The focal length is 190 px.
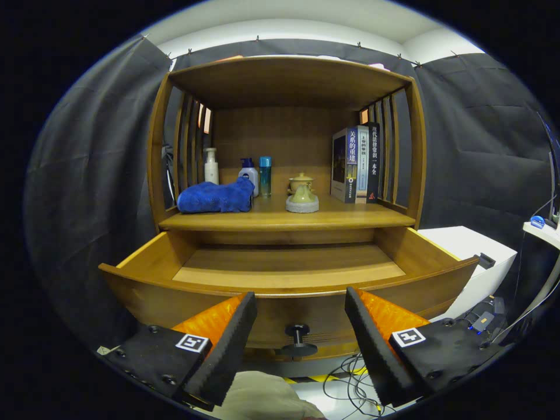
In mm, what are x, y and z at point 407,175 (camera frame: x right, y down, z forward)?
(721, -240, 903)

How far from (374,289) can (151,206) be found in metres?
0.398

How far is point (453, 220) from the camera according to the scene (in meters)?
0.852

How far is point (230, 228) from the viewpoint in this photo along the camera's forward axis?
336 mm

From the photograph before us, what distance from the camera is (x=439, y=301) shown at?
164 mm

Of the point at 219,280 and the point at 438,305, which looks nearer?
the point at 438,305

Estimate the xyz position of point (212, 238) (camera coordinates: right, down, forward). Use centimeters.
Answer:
(-19.0, 8.7, 50.1)

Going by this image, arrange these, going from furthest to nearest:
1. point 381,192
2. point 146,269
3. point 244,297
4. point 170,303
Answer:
point 381,192
point 146,269
point 170,303
point 244,297

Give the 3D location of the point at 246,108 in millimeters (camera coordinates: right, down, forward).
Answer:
(-134, -432, 607)

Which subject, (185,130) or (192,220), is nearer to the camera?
(192,220)

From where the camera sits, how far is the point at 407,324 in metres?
0.068

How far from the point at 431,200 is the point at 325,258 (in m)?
1.086

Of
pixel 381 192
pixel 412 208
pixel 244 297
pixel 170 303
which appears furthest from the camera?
pixel 381 192

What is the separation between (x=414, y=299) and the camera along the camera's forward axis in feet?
0.517

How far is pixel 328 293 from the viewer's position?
5.84 inches

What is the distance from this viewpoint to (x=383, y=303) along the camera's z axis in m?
0.101

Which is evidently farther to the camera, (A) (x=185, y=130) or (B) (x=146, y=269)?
(A) (x=185, y=130)

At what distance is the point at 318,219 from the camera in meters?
0.362

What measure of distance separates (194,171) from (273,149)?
29.2cm

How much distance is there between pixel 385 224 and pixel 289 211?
20.8 centimetres

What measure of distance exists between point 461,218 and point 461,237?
0.466 meters

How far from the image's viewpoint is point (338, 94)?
45.7 centimetres

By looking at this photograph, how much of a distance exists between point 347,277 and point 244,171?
0.459m
